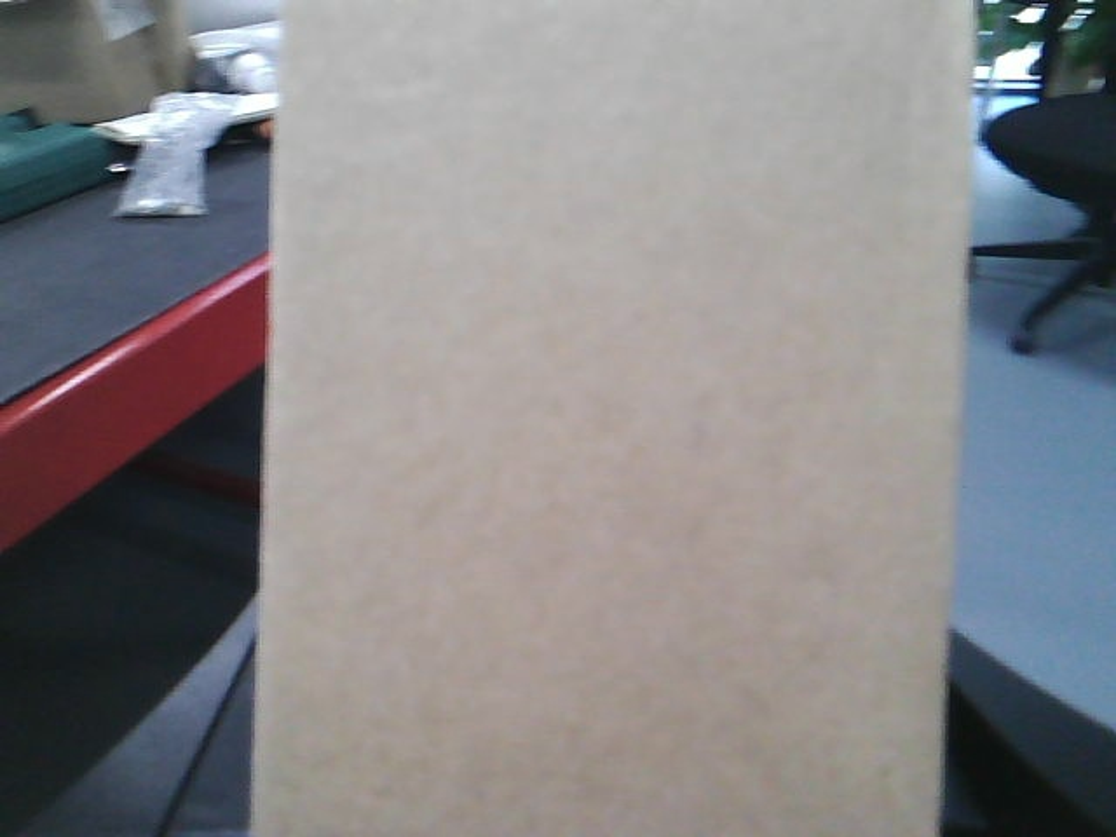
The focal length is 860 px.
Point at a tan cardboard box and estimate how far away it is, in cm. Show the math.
Position in the image: (611, 421)
Edge pixels: (266, 408), (958, 428)
Span in pixels = √((958 − 266)² + (428 − 408)²) = 692 px
Actual span ≈ 5.4 cm
Distance = focal length × actual span / span in pixels = 860 × 5.4 / 692 = 6.7 cm
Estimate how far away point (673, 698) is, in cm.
6.8
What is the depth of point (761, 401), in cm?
6.7
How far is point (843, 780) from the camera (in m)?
0.067
